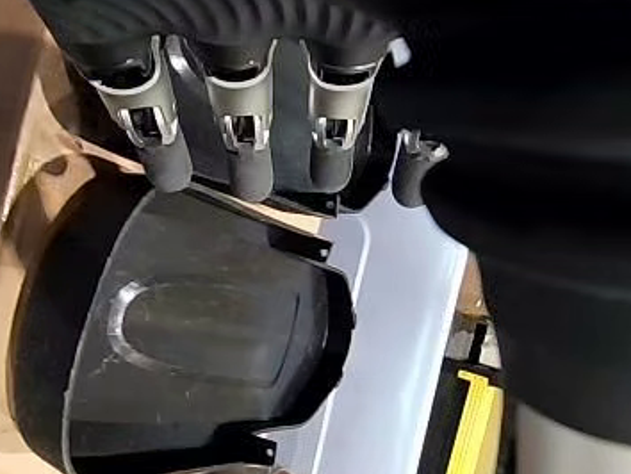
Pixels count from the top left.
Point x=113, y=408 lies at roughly 28.4 centimeters from the camera.
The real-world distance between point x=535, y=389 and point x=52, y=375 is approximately 20.7 centimeters.
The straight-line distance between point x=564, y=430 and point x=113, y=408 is 27.0 centimeters.
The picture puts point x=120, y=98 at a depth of 13.7 centimeters.
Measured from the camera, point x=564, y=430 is 6.2 centimeters away.
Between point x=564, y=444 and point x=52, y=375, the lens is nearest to point x=564, y=444.
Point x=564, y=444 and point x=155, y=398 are 28.4 centimeters apart.
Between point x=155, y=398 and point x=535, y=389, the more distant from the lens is point x=155, y=398.
